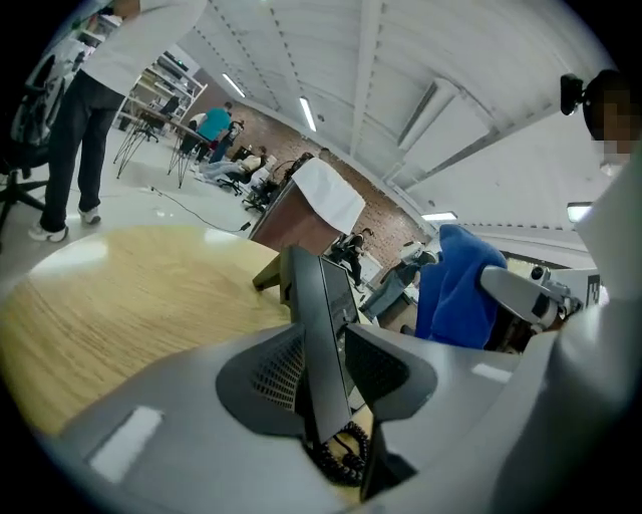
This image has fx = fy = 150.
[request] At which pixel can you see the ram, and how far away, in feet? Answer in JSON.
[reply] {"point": null, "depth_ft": null}
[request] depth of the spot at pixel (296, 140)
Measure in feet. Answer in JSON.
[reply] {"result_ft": 12.8}
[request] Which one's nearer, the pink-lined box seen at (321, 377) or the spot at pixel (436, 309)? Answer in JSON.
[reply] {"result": null}
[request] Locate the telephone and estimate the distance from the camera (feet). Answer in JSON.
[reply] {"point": [318, 287], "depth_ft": 0.5}
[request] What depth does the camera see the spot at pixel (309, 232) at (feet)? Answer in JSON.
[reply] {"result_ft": 2.8}
